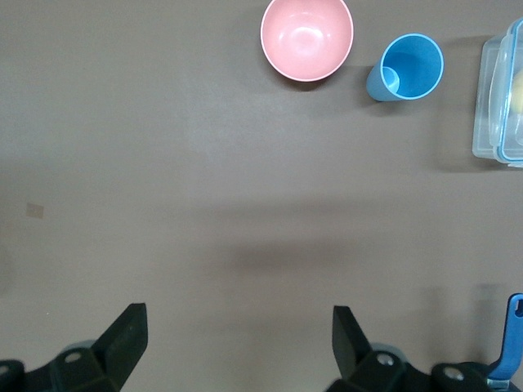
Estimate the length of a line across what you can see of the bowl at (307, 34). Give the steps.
Real size ≈ 13.3 cm
Opposite edges: (261, 40), (351, 40)
Size in the image = 351 - 261 = 90 px
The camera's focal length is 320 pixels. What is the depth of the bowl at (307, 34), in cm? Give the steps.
Distance from the camera = focal length * real size / size in the image = 320 * 13.3 / 90 = 47.3 cm
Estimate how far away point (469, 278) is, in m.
0.56
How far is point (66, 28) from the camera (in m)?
0.51
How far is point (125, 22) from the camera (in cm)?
50.7
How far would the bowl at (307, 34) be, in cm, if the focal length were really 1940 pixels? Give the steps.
Distance from the camera = focal length * real size / size in the image = 1940 * 13.3 / 90 = 286.7 cm
